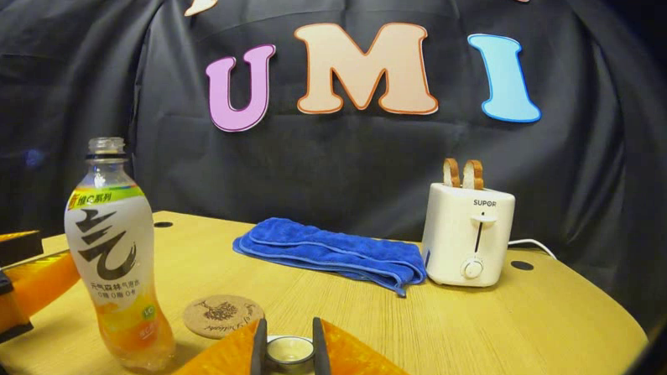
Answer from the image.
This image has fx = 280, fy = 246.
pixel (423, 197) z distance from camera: 69 centimetres.
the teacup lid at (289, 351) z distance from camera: 11 centimetres.
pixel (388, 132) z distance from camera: 69 centimetres.
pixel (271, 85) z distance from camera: 76 centimetres.
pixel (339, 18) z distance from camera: 70 centimetres.
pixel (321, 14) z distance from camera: 71 centimetres.
